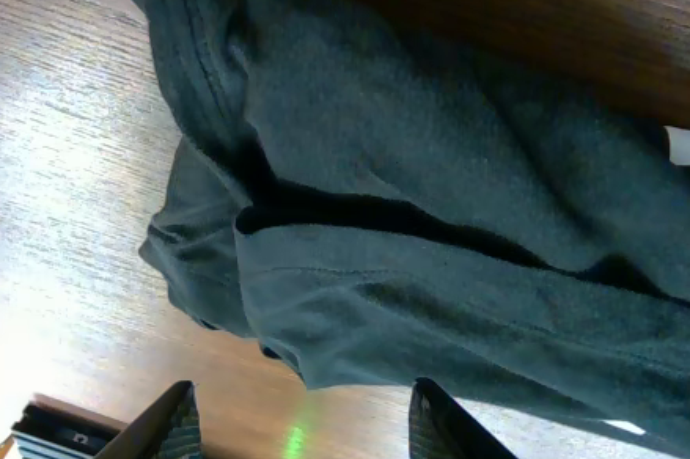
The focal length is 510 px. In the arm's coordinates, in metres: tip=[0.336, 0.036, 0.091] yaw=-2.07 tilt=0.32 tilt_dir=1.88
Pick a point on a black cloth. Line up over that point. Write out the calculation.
Black cloth: at (434, 223)
Spot straight below the gripper: (358, 200)
Offset right in the image ≈ 0.022 m
Offset up in the image ≈ -0.005 m
Image right, in the arm's axes = (cos(yaw), sin(yaw)) = (cos(-2.07), sin(-2.07)) = (-0.479, -0.878)
Image up, in the arm's axes = (-sin(yaw), cos(yaw)) = (0.878, -0.479)
Move = offset right · image right + offset up · image up = 0.022 · (-0.479, -0.878) + (-0.005) · (0.878, -0.479) = (-0.015, -0.017) m
Target = tip + move = (0.336, 0.036) + (-0.015, -0.017) = (0.321, 0.019) m
Distance to move = √((-0.015)² + (-0.017)²) = 0.023 m
Lined up already (within 0.02 m)? 0.023 ≥ 0.02, so no
